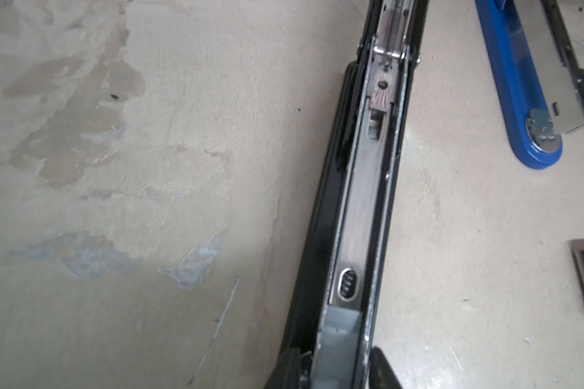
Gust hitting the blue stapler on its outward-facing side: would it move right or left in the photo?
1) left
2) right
1)
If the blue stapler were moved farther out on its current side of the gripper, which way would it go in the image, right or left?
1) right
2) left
1)
